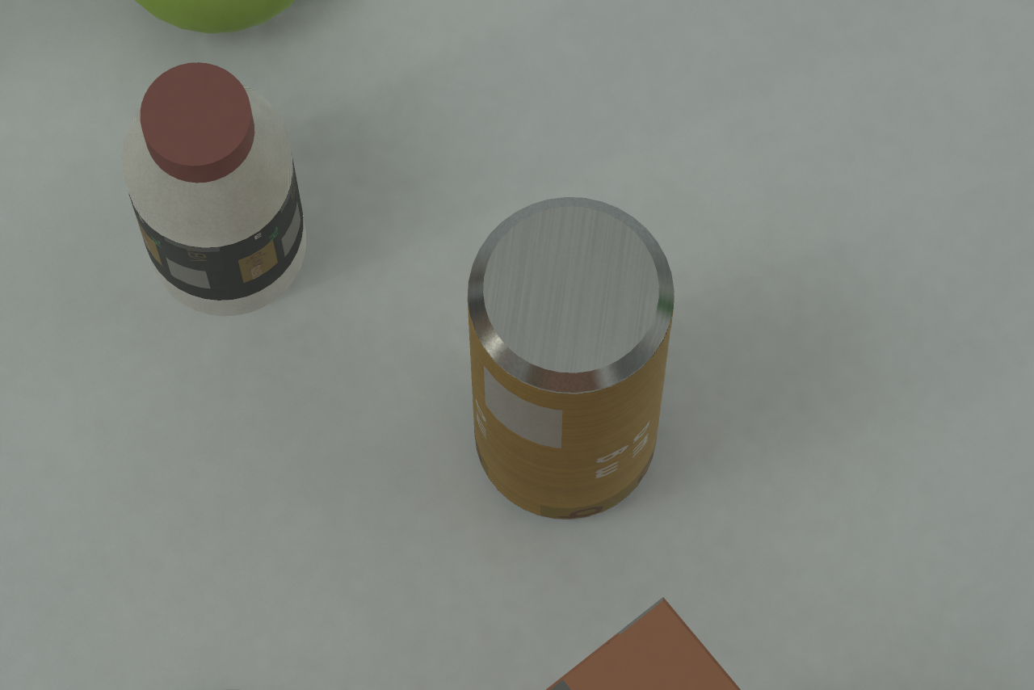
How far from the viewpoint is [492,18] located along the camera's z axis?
1.03m

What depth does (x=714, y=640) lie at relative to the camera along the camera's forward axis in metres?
0.97

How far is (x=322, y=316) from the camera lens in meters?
1.00

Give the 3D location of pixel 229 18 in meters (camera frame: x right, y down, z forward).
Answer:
(-0.085, -0.096, 0.996)

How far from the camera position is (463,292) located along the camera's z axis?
3.299ft

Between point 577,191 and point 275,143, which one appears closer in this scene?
point 275,143

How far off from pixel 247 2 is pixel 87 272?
9.4 centimetres

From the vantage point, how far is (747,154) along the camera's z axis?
3.342 ft

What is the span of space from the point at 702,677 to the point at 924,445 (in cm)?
23.2

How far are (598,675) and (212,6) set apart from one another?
29.5 centimetres

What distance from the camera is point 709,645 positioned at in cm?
97.3

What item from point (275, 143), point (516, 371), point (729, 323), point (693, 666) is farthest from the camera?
point (729, 323)

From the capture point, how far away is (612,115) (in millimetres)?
1023

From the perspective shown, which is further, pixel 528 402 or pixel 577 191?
pixel 577 191

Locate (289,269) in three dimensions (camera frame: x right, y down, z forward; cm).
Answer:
(-6.7, -2.2, 99.5)

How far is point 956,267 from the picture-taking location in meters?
1.01

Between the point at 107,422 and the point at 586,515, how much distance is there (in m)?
0.14

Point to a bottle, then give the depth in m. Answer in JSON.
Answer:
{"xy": [214, 191], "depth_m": 0.925}
